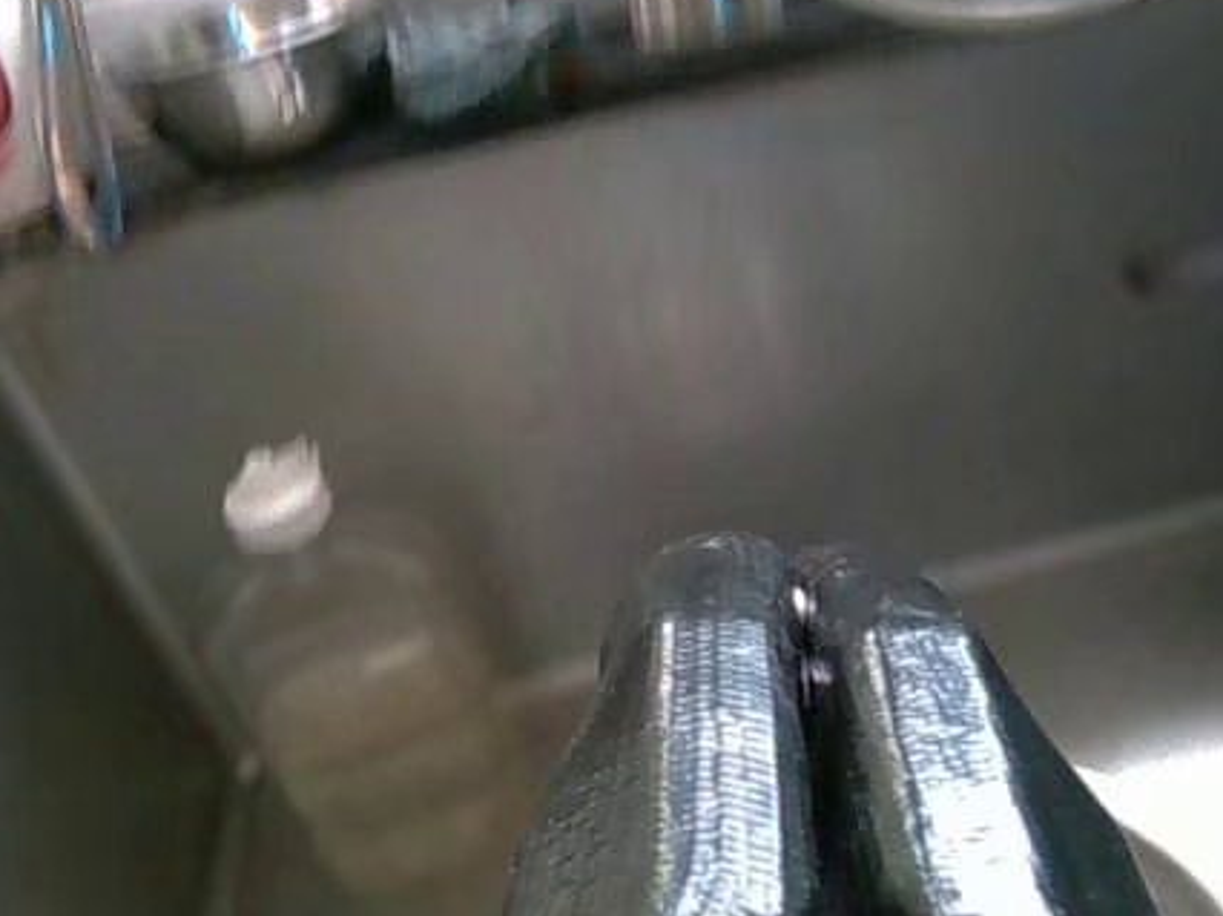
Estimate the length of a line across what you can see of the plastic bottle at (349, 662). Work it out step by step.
True size ≈ 7.2 cm
Opposite edges: (246, 719), (456, 605)
Size in the image = √((456 - 246)² + (719 - 605)²) = 239 px
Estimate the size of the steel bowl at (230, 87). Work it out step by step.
True size ≈ 6.3 cm
Opposite edges: (140, 113), (358, 51)
Size in the image = √((358 - 140)² + (113 - 51)²) = 227 px
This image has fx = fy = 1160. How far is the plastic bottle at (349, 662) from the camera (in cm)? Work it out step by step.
Depth = focal length × true size / size in the image = 1160 × 7.2 / 239 = 34.9 cm
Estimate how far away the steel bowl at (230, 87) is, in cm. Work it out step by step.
Depth = focal length × true size / size in the image = 1160 × 6.3 / 227 = 32.2 cm
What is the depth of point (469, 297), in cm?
35.1
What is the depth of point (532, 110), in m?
0.33
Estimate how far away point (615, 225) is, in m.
0.35
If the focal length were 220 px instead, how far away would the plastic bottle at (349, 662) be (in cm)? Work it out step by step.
Depth = focal length × true size / size in the image = 220 × 7.2 / 239 = 6.6 cm
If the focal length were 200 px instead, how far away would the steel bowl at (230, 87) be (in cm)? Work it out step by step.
Depth = focal length × true size / size in the image = 200 × 6.3 / 227 = 5.6 cm
